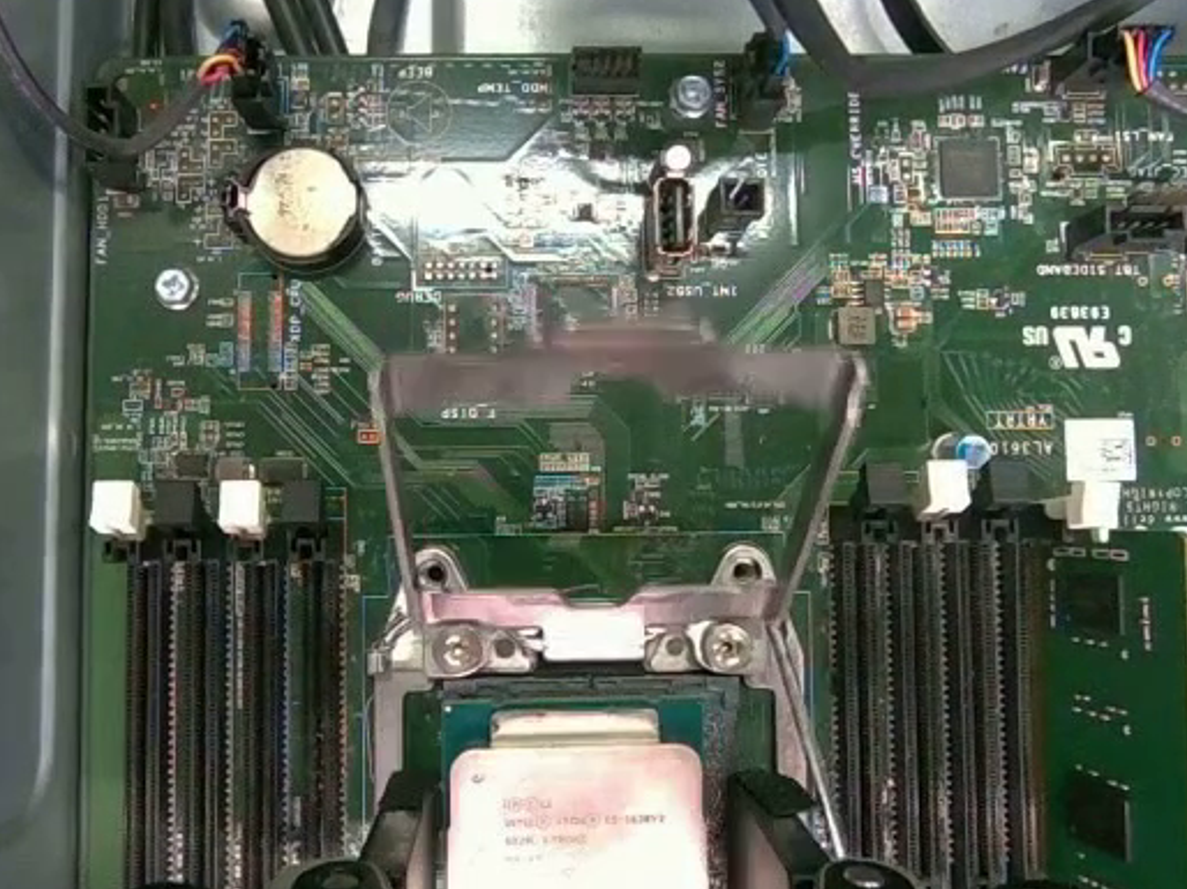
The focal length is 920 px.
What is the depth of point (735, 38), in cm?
18.4
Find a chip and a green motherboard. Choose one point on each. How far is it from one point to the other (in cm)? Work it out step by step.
Chip: at (966, 158), depth: about 16.9 cm
Green motherboard: at (1038, 255), depth: about 16.9 cm
Difference across the image: about 2.2 cm
Depth difference = 16.9 - 16.9 = 0.0 cm
Straight-line distance = sqrt(difference across the image^2 + depth difference^2) = sqrt(2.2^2 + 0.0^2) = 2.2 cm
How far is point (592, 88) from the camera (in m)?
0.168
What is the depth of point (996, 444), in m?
0.167
